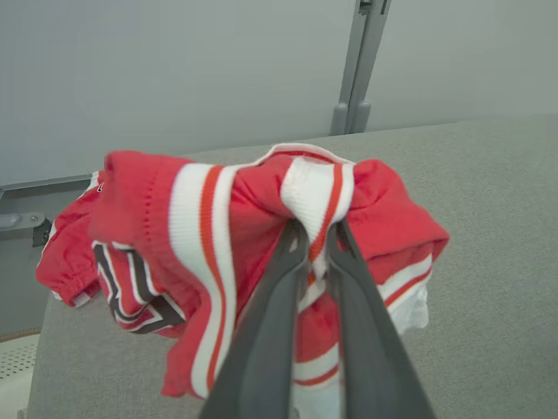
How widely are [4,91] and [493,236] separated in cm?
94.7

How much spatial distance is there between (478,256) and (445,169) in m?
0.16

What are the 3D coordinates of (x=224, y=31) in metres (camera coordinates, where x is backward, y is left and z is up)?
(-0.575, 0.110, 0.362)

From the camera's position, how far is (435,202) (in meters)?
0.41

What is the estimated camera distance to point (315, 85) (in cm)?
70.5

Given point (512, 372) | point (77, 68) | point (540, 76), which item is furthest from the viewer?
point (540, 76)

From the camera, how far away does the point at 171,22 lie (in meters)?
0.55

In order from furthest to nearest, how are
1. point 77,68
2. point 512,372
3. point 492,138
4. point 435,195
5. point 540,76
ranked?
point 540,76
point 77,68
point 492,138
point 435,195
point 512,372

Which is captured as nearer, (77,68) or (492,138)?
(492,138)

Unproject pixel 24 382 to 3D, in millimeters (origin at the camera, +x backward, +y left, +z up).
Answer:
(-610, 520, -354)

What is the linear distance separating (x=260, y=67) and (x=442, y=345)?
63.0cm

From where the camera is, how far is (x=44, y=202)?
843 millimetres

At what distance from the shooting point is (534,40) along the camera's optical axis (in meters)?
0.66

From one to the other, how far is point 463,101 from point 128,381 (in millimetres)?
1016

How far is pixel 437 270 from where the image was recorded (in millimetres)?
349

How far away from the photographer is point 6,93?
614 mm

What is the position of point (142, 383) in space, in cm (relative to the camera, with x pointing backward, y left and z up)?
(-30.5, 13.9, -17.8)

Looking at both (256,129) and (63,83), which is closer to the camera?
(63,83)

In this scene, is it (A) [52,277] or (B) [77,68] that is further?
(B) [77,68]

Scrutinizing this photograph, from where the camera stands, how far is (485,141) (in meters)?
0.50

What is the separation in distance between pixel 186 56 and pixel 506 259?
68.4 centimetres

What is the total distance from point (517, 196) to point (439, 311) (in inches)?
10.10

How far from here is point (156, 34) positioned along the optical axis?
56.3 cm
